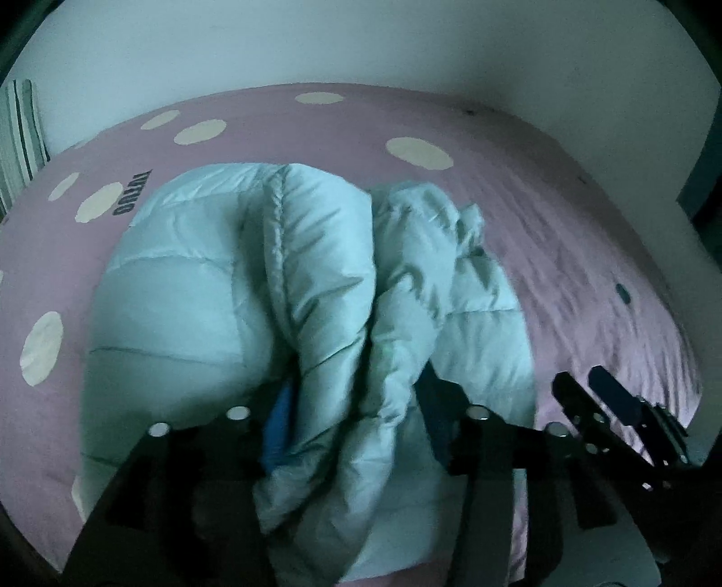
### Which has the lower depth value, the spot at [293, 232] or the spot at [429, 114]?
the spot at [293, 232]

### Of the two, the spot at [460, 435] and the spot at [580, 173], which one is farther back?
the spot at [580, 173]

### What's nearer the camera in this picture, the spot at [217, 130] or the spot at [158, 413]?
the spot at [158, 413]

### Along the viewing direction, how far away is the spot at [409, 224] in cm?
12.7 centimeters

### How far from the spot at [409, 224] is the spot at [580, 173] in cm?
66.6 centimeters

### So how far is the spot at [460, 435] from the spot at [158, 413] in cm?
13.2 centimeters

